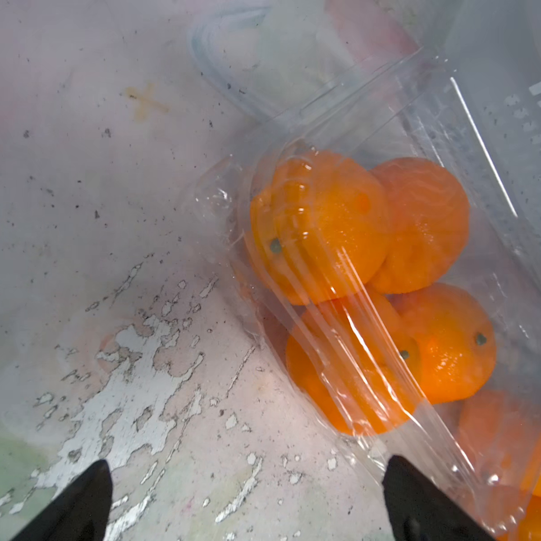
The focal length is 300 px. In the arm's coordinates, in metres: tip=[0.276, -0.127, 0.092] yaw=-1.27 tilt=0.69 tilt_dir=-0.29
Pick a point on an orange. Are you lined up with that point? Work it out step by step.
Orange: pixel (428, 201)
Going straight down, the gripper lands at: (185, 397)
Gap right in the picture ≈ 0.129 m
Gap up in the picture ≈ 0.106 m
Picture right, in the arm's axes = (cos(yaw), sin(yaw)) = (cos(-1.27), sin(-1.27)) = (0.296, -0.955)
Picture up, in the arm's axes = (-sin(yaw), cos(yaw)) = (0.955, 0.296)
Move = gap right · picture right + gap up · picture up = 0.129 · (0.296, -0.955) + 0.106 · (0.955, 0.296) = (0.139, -0.092) m
Target = tip + move = (0.276, -0.127) + (0.139, -0.092) = (0.415, -0.219) m
Length of the move = √(0.139² + (-0.092)²) = 0.167 m
Lined up (within 0.02 m)? 0.167 ≥ 0.02, so no
